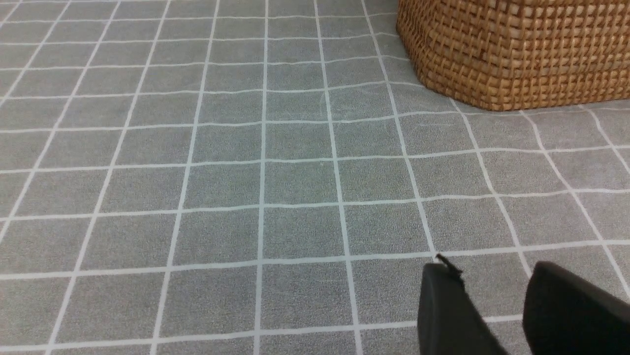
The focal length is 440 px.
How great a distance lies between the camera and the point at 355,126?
31.4 cm

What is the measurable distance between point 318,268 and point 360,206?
50 millimetres

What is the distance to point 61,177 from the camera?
27.3 cm

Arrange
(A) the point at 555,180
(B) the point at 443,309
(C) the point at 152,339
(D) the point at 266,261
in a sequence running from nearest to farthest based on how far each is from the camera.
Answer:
1. (B) the point at 443,309
2. (C) the point at 152,339
3. (D) the point at 266,261
4. (A) the point at 555,180

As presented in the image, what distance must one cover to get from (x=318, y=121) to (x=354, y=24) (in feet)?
0.492

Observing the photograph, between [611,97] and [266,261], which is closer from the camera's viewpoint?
[266,261]

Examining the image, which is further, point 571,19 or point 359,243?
point 571,19

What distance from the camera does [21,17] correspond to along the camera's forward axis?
41.6 cm

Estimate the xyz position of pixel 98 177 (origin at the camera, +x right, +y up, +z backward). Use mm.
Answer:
(-134, 3, -274)

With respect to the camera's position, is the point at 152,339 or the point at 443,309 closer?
the point at 443,309

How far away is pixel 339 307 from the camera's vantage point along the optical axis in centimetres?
21.6

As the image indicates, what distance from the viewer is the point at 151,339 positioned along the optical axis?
203 millimetres

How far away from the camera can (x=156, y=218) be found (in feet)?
0.828

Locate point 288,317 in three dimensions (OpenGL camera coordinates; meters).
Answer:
(-0.014, -0.064, -0.212)

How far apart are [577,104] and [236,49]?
275 mm

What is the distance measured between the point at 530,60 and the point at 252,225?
217 mm

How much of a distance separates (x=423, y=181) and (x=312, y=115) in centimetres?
9.6

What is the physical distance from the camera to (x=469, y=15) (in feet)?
0.970

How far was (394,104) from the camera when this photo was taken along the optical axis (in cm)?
33.4

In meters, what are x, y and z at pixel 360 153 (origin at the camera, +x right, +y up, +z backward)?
(0.029, 0.020, -0.296)

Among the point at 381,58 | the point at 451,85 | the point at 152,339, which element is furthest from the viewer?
the point at 381,58

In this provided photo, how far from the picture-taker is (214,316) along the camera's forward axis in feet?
0.695

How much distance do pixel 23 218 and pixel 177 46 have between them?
19.8 cm
